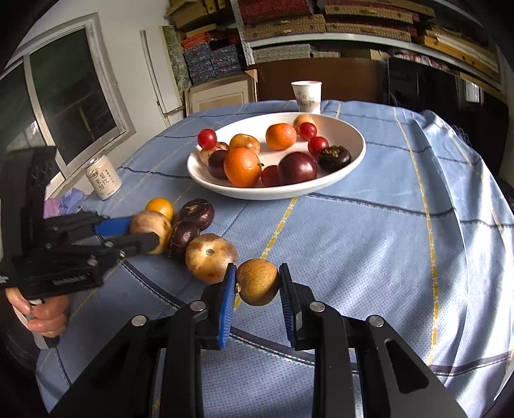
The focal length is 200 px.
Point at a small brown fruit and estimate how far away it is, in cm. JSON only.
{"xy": [257, 282], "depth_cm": 10.5}
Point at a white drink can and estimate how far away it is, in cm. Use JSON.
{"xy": [103, 179], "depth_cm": 30.8}
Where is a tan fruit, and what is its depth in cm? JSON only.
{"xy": [210, 257], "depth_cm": 14.9}
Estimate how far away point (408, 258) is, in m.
0.135
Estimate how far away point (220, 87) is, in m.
1.186
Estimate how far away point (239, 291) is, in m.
0.108
